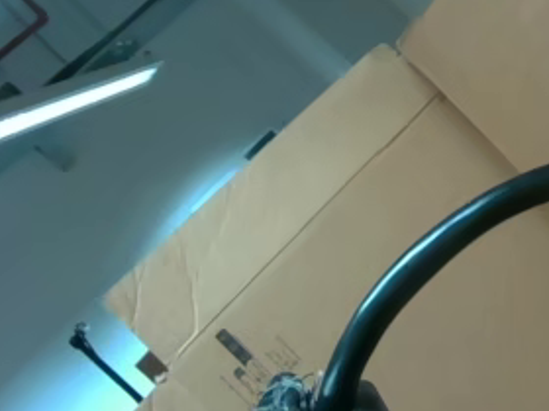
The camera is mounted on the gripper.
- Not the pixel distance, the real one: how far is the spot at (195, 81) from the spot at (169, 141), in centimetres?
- Roughly 37.8 centimetres.
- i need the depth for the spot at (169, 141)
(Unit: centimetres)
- Roughly 351.6 centimetres.
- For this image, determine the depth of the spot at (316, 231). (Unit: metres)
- Roughly 1.063 metres.
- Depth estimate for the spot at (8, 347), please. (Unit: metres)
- Roughly 3.276 metres.
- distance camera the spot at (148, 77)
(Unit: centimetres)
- Roughly 341.3 centimetres.
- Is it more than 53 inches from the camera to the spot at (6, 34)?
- Yes.
